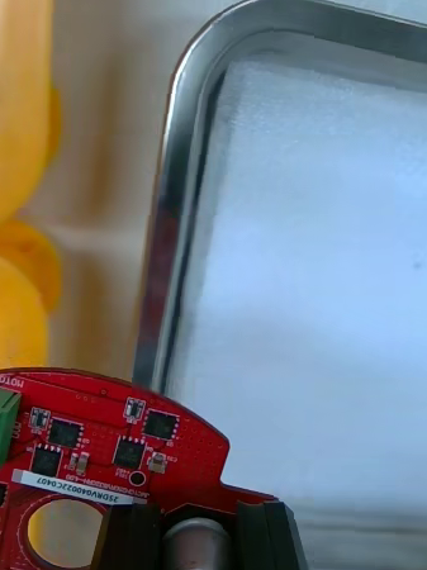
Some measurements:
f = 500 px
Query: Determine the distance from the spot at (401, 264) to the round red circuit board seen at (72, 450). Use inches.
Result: My estimate is 6.9 in.
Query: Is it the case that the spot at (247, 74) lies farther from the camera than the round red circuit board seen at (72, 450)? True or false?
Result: True.
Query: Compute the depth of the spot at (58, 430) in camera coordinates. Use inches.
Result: Its depth is about 4.2 in.
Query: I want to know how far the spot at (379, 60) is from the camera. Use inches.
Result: 6.9 in, roughly.
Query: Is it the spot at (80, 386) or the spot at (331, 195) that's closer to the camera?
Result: The spot at (80, 386) is closest.
